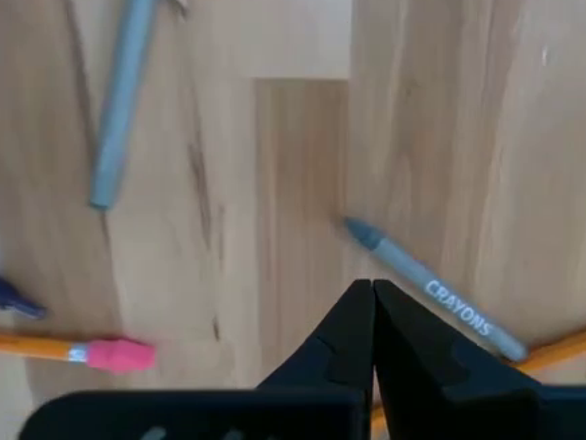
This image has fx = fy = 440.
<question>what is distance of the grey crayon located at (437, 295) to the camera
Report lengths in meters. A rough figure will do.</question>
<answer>0.16m.</answer>
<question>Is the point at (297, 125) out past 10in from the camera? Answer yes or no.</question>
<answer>No.</answer>
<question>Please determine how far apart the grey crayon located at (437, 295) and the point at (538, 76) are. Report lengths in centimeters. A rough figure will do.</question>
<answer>8cm.</answer>
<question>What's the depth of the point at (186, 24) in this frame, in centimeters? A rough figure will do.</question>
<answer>14cm.</answer>
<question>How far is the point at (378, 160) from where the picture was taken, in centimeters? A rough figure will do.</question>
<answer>15cm.</answer>
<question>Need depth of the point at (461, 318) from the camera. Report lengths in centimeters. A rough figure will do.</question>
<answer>16cm.</answer>
